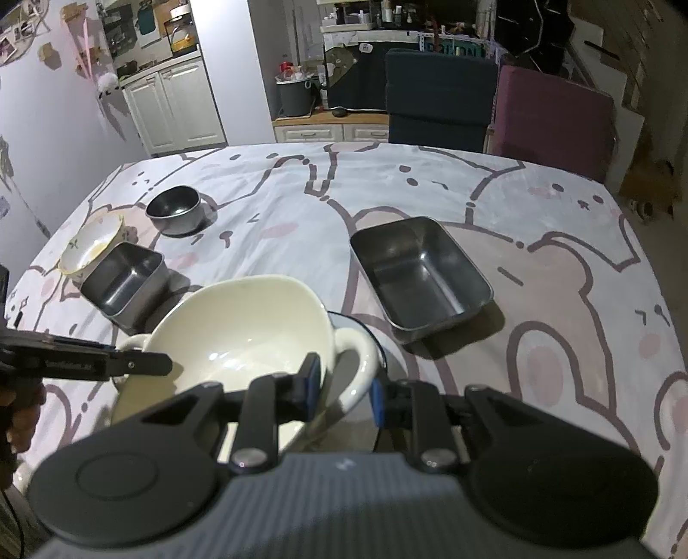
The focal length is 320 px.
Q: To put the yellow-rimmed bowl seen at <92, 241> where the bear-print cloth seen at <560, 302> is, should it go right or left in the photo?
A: Right.
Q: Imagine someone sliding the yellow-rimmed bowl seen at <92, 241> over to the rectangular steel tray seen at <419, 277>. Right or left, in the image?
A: Right.
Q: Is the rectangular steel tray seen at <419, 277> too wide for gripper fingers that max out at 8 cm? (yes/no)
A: Yes.
